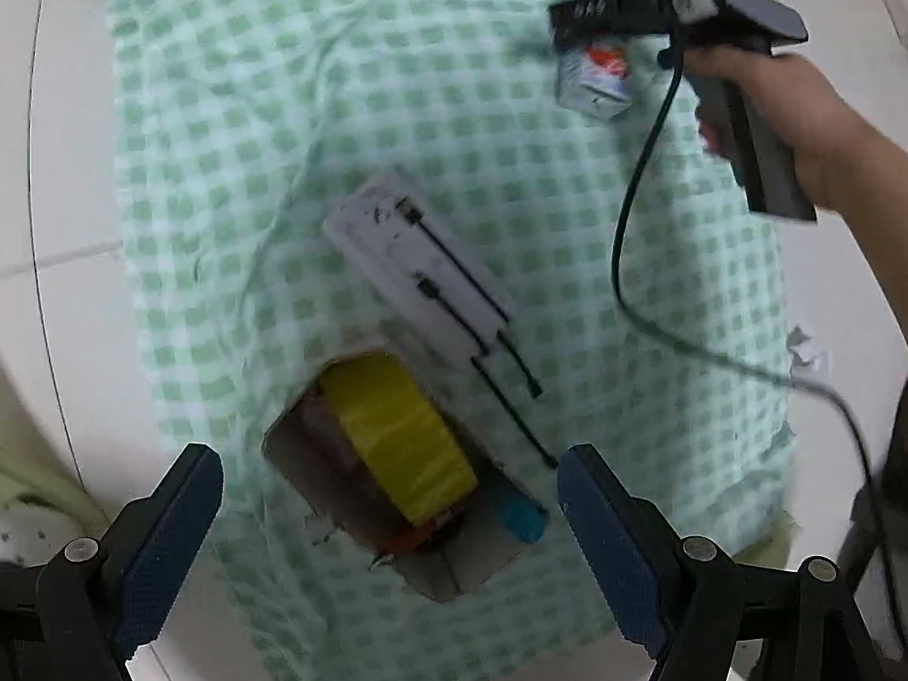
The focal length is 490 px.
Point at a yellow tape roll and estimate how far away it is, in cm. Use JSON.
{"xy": [392, 425], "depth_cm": 22.6}
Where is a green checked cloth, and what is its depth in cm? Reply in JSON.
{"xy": [292, 58], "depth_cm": 29.7}
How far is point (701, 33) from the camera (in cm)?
18.9
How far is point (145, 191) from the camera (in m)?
0.30
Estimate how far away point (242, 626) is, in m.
0.33
